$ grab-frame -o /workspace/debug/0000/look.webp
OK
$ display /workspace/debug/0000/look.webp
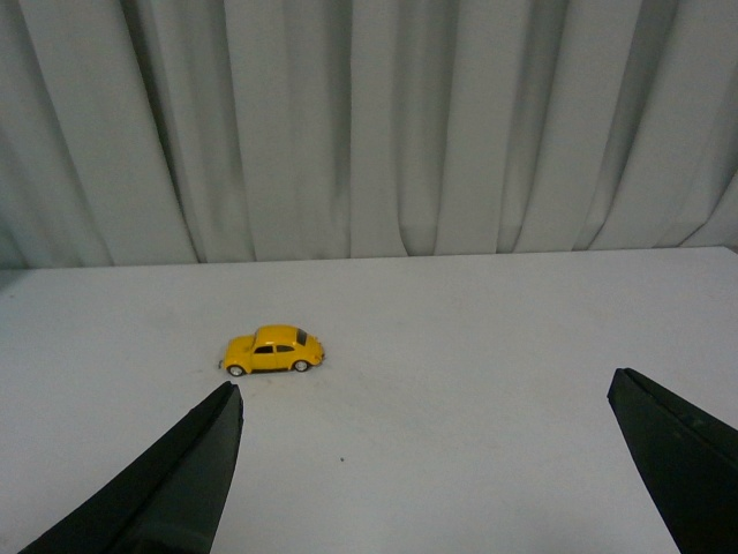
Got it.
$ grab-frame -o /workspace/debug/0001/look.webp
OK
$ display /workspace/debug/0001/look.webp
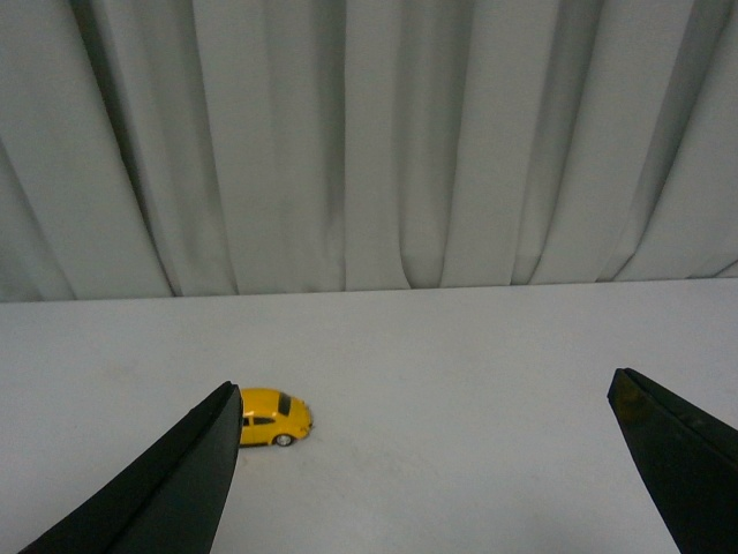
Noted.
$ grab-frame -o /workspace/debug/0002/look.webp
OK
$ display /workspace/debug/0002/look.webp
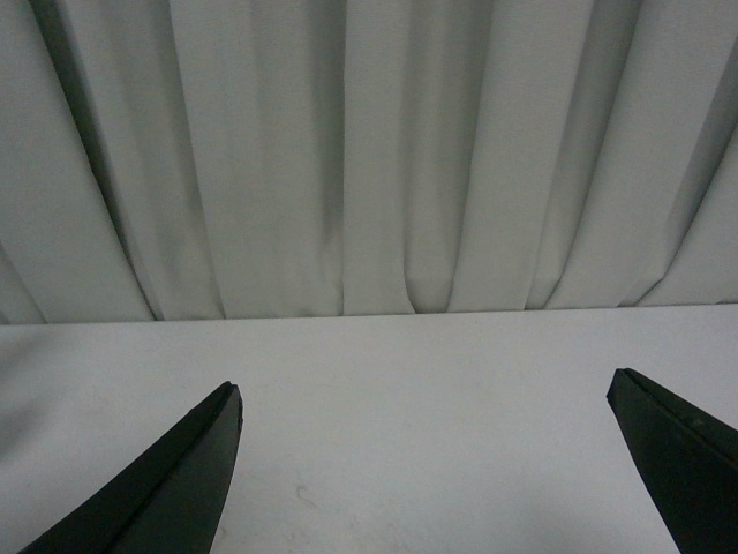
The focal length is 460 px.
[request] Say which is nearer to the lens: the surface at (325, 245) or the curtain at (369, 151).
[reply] The curtain at (369, 151), I think.
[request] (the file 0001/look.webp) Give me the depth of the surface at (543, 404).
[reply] That's 44.7 centimetres.
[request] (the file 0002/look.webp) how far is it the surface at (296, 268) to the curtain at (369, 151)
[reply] ~16.4 centimetres
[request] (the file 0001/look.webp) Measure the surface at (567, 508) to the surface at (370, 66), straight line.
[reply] ~39.5 centimetres
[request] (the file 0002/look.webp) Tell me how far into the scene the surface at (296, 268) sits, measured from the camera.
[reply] 52.0 centimetres, roughly.
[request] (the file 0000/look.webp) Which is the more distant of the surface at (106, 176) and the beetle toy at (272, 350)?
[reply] The surface at (106, 176) is more distant.
